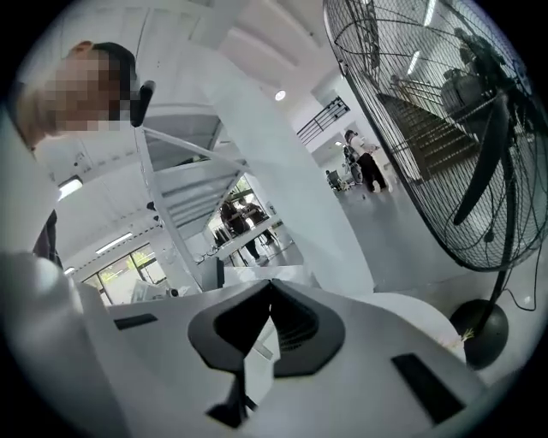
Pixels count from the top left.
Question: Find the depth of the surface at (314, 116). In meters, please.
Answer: I'd estimate 4.648 meters.

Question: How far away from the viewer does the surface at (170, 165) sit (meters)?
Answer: Around 0.905 meters.

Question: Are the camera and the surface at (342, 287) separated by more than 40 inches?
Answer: nope

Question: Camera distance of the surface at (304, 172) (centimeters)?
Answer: Looks like 55.2 centimeters.

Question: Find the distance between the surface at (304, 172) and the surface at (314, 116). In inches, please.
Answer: Around 238.1 inches.

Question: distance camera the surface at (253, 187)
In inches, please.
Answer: About 243.3 inches from the camera.

